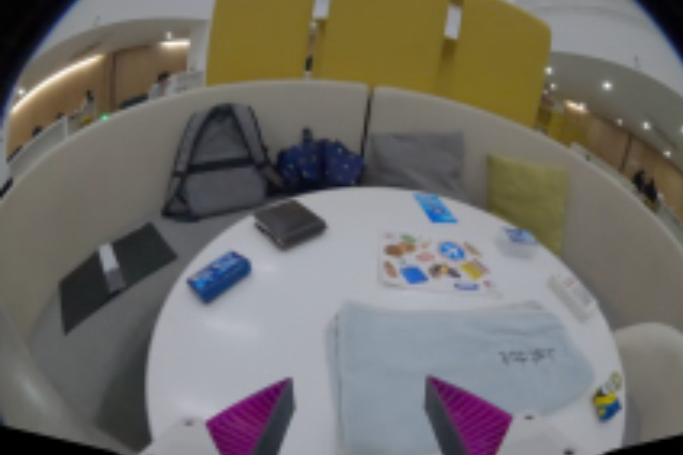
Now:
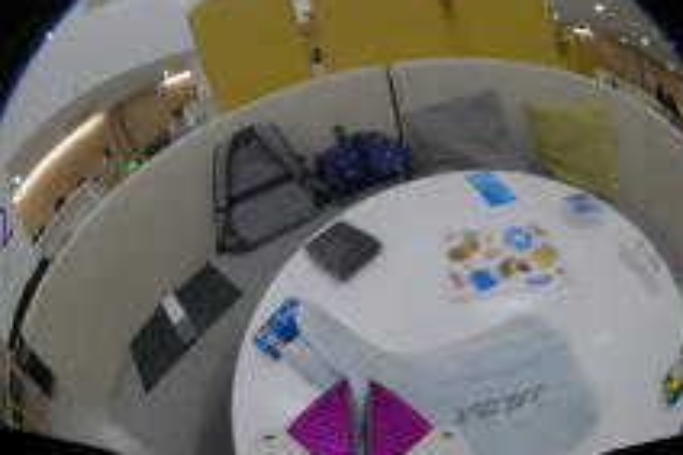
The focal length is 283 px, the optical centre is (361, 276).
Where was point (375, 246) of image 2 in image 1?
[321, 226]
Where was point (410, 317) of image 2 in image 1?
[341, 291]
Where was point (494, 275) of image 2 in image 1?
[424, 274]
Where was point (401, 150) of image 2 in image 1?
[358, 165]
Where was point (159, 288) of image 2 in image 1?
[99, 235]
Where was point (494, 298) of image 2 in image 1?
[421, 291]
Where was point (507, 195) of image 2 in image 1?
[449, 217]
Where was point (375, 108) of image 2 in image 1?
[347, 121]
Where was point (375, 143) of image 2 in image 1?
[337, 153]
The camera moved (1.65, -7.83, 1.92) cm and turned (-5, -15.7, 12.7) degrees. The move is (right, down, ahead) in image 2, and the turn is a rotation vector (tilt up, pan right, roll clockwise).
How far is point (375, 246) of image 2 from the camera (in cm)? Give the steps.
In image 1: (321, 226)
Lens distortion: small
Without the rotation = (321, 226) rotated by (5, 15.7, -12.7) degrees = (385, 202)
Parallax in y = 202 - 246 = -44 px
Pixels from centre = 202 - 276 = -74 px
Depth = (focal length * move down - pixels from centre * move ahead) / parallax = (283 * (-7.83) - (-74) * 1.92) / (-44) = (-2215.89 - (-142.08)) / (-44) = -2073.81 / (-44) = 47.1 cm
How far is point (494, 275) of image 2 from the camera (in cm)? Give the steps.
In image 1: (424, 274)
Lens distortion: too large to triangulate
Depth: about 39.6 cm
